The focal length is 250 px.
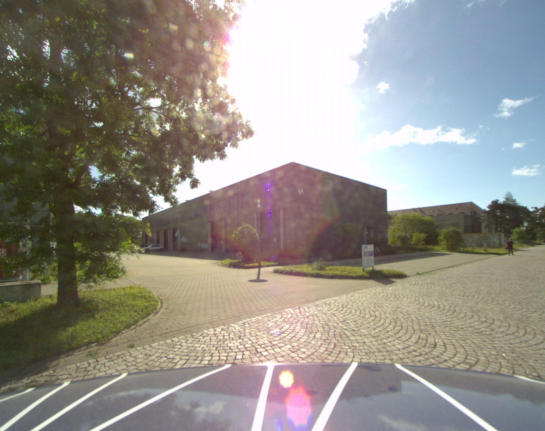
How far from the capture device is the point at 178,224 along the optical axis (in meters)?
54.4

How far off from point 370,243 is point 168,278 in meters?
27.9

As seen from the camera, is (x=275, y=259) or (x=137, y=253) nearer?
(x=137, y=253)

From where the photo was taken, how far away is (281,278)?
11.0 meters

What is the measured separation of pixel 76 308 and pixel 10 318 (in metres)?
1.20

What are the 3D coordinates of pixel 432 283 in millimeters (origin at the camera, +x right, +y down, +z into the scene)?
(6082, 2584, 9078)

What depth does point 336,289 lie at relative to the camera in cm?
816

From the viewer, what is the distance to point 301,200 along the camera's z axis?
2807 cm

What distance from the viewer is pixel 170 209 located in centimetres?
563

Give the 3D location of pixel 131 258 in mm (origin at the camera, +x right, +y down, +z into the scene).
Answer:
(-3716, 1126, 6388)

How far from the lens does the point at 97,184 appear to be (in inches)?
241

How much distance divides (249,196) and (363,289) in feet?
89.6

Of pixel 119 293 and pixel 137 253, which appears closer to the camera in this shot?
pixel 137 253

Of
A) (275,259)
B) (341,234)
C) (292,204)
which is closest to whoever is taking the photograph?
(275,259)

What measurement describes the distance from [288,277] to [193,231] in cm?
4023

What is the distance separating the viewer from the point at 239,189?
1418 inches

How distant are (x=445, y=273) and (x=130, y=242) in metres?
13.8

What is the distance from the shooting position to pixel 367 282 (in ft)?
30.8

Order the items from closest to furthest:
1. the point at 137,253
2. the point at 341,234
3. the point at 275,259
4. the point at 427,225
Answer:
the point at 137,253, the point at 275,259, the point at 341,234, the point at 427,225

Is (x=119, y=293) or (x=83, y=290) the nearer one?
(x=83, y=290)

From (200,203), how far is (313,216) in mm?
24569

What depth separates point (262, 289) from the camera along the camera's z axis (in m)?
8.33

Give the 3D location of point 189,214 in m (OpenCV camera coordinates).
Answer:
(-16.61, -0.08, 49.50)
